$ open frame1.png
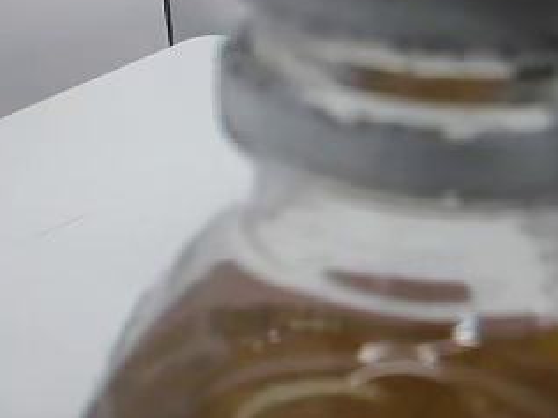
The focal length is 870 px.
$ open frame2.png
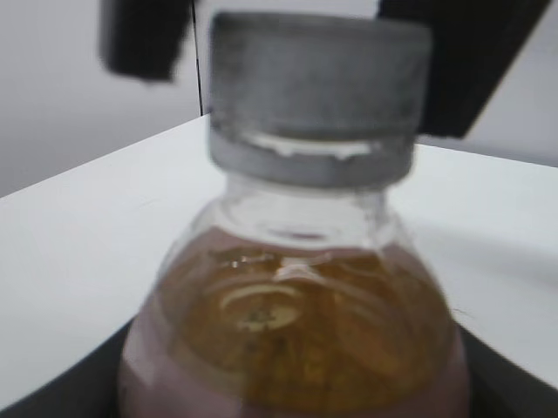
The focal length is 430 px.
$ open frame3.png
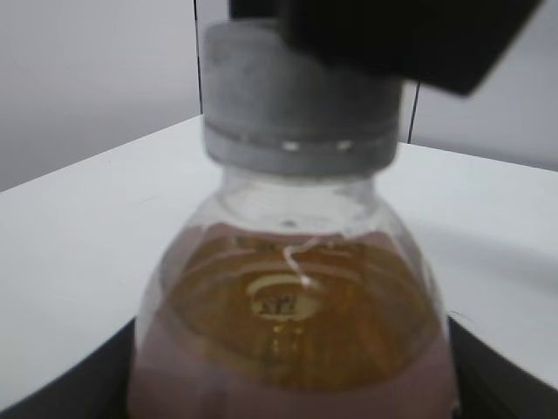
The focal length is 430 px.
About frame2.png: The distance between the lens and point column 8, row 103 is 54 cm.
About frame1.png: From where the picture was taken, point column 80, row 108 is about 61 cm away.
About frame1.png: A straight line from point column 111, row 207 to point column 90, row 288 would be 8 cm long.
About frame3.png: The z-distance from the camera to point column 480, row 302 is 33 cm.
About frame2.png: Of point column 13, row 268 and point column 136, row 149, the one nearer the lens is point column 13, row 268.
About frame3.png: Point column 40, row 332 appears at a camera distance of 29 cm.
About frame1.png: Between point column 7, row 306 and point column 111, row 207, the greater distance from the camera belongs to point column 111, row 207.
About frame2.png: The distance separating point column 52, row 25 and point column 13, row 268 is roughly 35 cm.
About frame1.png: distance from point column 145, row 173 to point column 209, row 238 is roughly 10 cm
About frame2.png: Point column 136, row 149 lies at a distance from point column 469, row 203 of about 43 cm.
